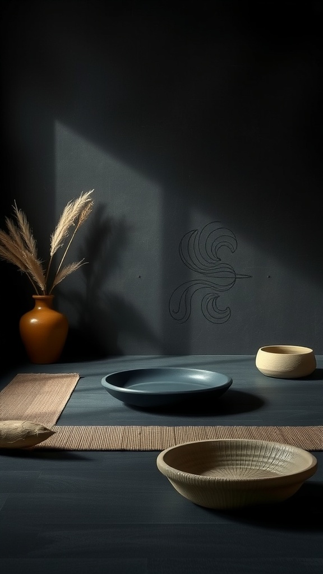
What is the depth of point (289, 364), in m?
3.10
